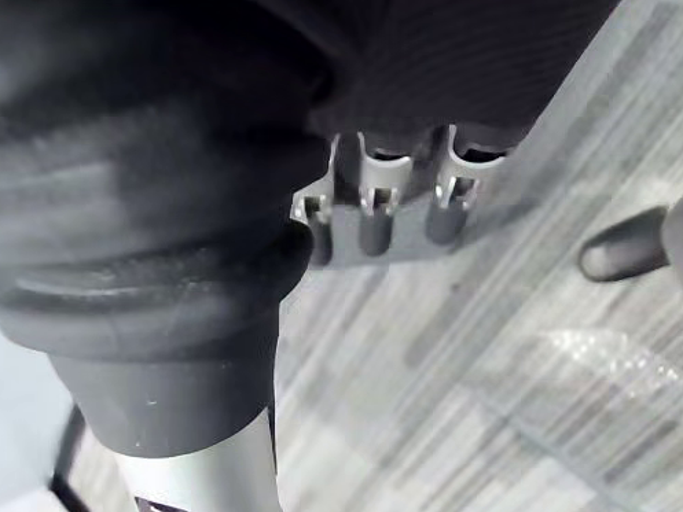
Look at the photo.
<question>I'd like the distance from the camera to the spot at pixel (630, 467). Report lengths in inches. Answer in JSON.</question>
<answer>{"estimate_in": 22.1}</answer>
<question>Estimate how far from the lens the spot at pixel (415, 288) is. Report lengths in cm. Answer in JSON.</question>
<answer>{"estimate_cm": 66.2}</answer>
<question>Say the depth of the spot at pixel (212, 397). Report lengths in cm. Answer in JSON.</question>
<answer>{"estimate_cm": 6.4}</answer>
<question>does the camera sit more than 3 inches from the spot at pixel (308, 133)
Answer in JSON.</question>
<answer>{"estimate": false}</answer>
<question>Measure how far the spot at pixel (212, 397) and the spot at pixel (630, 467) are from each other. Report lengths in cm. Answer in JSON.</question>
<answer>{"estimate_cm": 70.8}</answer>
